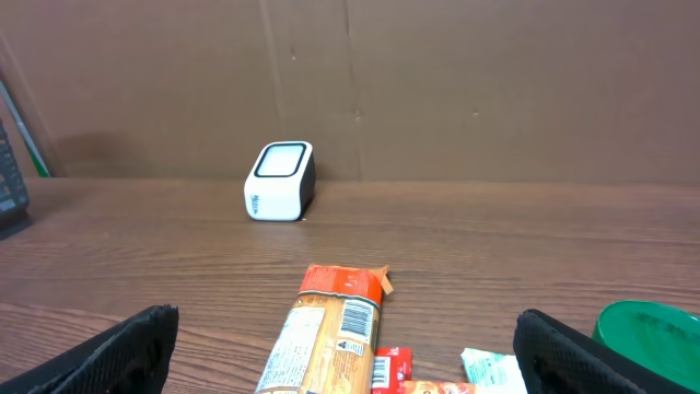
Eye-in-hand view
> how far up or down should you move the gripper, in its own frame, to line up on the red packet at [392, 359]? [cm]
Down 17.3 cm.
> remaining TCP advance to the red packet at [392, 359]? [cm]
13.8 cm.
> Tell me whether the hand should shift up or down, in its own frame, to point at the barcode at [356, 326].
Down.
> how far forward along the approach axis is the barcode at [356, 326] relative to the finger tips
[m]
0.156 m.
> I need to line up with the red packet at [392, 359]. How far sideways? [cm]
Right 3.6 cm.
